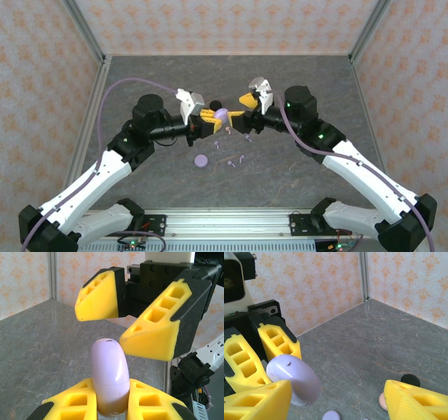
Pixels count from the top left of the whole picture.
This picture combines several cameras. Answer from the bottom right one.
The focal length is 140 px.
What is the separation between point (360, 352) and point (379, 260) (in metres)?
0.490

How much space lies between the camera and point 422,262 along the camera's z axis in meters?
0.522

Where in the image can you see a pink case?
(383, 401)

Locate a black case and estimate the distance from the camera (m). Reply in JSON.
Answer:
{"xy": [410, 380], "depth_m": 0.388}

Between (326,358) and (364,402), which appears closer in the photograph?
(364,402)

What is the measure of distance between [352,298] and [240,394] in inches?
33.78

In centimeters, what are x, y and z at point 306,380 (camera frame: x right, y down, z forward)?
(-2.3, 3.4, 10.2)

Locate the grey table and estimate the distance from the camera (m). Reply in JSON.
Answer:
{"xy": [371, 339], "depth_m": 0.573}

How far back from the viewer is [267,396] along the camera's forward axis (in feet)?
0.223

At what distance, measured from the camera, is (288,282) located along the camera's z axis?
63.4 centimetres

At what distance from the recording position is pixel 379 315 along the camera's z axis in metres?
0.688

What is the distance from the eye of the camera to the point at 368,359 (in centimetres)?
50.0

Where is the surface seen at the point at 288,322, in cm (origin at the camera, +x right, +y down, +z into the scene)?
(-26.2, -6.4, 72.8)

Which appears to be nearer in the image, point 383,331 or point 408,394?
point 408,394

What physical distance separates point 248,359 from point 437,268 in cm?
62.8

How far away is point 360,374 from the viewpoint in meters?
0.458

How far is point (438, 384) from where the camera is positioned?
38.3 centimetres

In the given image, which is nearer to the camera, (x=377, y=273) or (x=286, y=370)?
(x=286, y=370)

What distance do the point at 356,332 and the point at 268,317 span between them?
1.670 feet

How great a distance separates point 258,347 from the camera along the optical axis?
162 millimetres
